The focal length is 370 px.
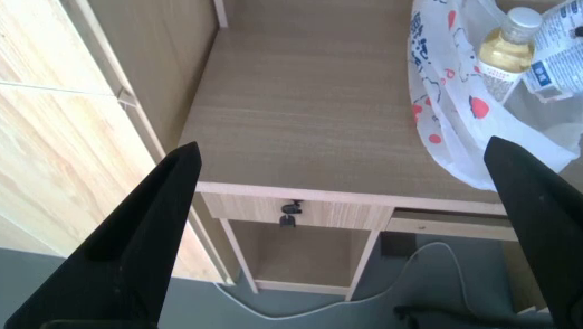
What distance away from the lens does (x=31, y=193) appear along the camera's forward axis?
2.247ft

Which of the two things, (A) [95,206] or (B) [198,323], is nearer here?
(A) [95,206]

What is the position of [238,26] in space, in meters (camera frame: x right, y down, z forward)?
(-0.096, -0.245, 0.674)

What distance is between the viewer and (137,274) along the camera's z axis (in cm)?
8.8

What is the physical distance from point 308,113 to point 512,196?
0.453 m

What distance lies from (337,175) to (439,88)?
17.3 cm

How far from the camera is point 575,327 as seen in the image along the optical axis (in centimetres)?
8.3

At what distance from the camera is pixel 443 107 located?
0.476 m

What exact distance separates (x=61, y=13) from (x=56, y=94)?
0.131 m

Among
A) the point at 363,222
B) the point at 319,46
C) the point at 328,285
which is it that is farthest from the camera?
the point at 328,285

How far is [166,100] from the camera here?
0.525 meters

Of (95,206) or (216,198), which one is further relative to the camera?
(95,206)

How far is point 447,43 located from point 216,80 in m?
0.340

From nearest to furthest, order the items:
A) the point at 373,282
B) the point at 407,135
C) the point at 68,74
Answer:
the point at 68,74 → the point at 407,135 → the point at 373,282

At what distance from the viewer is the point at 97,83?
1.349 ft

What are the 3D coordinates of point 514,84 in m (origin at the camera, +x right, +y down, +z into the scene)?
(0.270, -0.097, 0.447)

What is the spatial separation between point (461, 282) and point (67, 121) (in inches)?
42.09

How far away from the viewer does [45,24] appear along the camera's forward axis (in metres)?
0.354

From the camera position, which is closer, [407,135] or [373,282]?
[407,135]

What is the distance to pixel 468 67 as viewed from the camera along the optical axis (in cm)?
43.6

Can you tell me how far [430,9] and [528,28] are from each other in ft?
0.501

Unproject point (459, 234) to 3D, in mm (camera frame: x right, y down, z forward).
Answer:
(263, 110, 581)

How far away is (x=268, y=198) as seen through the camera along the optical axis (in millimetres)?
520
